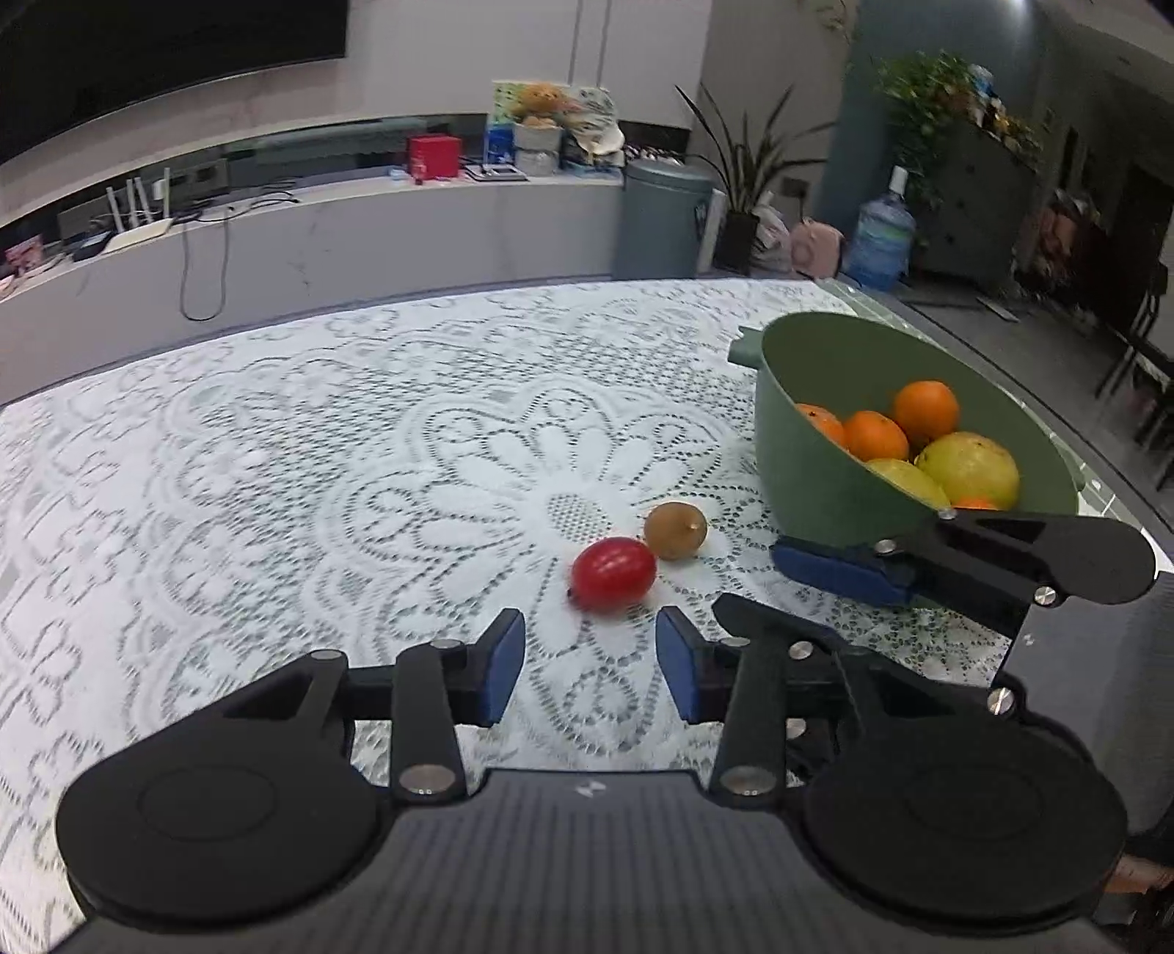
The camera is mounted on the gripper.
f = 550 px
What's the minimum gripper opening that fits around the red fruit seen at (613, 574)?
34 millimetres

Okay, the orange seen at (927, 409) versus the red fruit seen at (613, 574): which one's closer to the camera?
the red fruit

